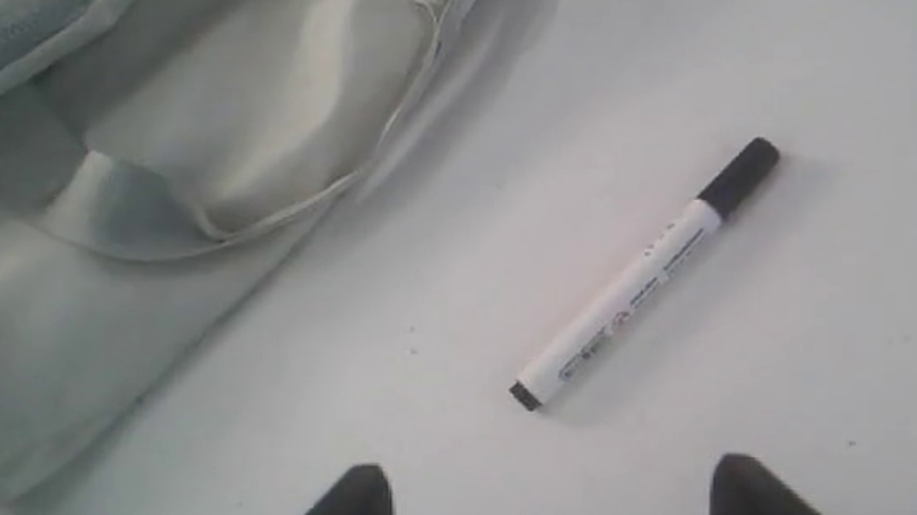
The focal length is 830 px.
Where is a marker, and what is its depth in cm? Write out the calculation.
Location: (653, 270)
Edge pixels: (520, 401), (773, 148)
Span in the image = √((773 - 520)² + (401 - 148)²) = 358 px
Physical span ≈ 13.6 cm
Depth = focal length · physical span / span in the image = 830 · 13.6 / 358 = 31.5 cm
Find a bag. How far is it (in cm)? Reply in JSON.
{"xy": [188, 104], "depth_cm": 36.7}
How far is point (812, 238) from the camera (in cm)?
31.2
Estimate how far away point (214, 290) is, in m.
0.349
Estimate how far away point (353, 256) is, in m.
0.360
